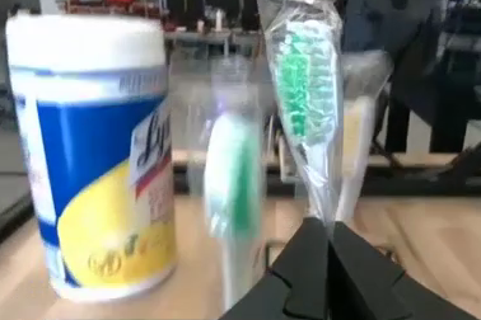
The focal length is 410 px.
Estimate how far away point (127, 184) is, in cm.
30.3
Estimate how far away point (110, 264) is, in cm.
31.4
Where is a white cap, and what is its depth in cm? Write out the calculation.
Position in the image: (57, 42)
Opposite edges: (85, 15), (85, 71)
Span in pixels = 71 − 15 = 56 px
True span ≈ 3.7 cm
Depth = focal length × true span / span in pixels = 410 × 3.7 / 56 = 27.1 cm
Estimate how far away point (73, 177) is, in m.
0.29
